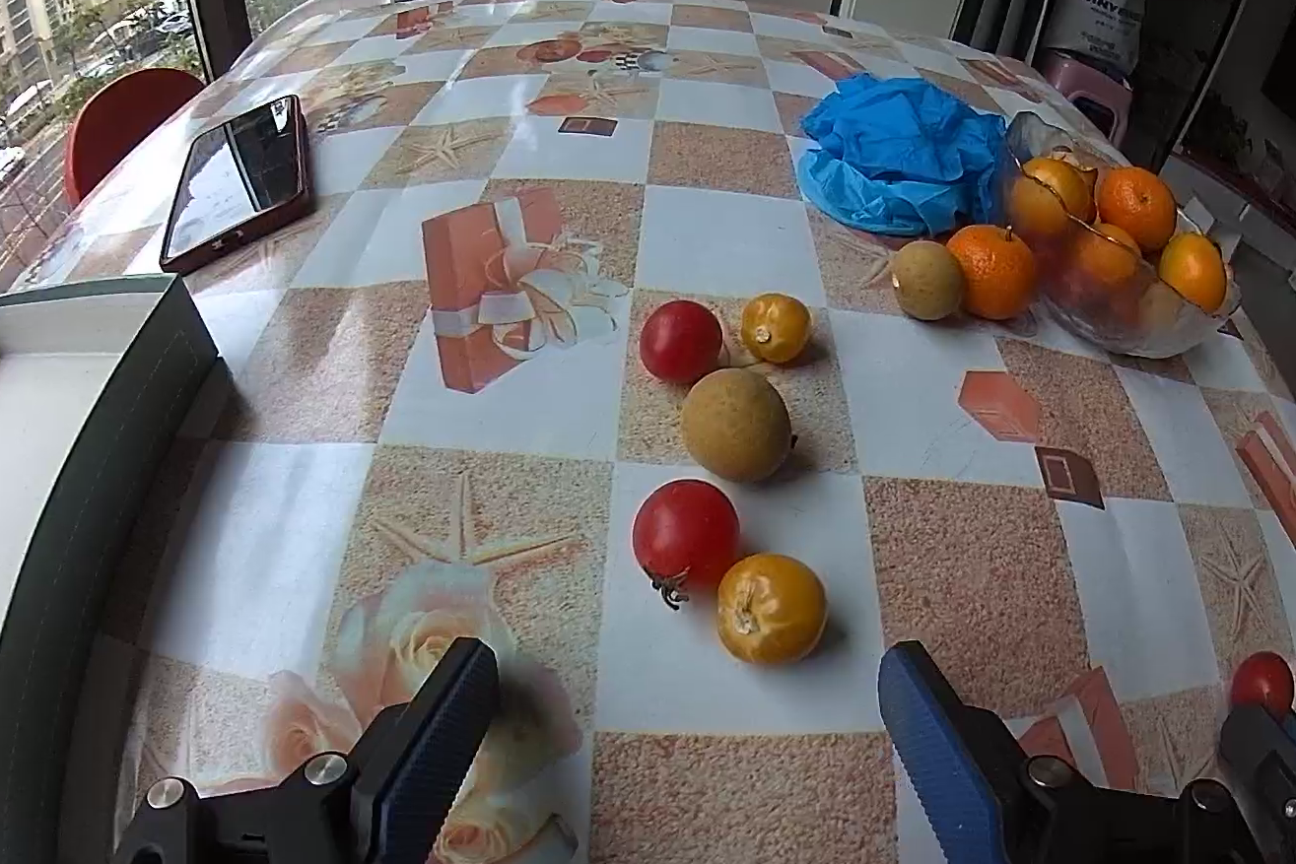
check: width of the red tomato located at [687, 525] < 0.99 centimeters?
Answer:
no
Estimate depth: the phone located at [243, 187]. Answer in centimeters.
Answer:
19.9 centimeters
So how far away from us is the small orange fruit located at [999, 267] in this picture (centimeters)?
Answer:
17.8 centimeters
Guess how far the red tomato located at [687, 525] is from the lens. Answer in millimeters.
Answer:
122 millimeters
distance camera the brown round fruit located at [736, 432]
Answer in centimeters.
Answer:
13.3 centimeters
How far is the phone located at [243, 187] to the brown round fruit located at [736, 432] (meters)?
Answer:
0.257 meters
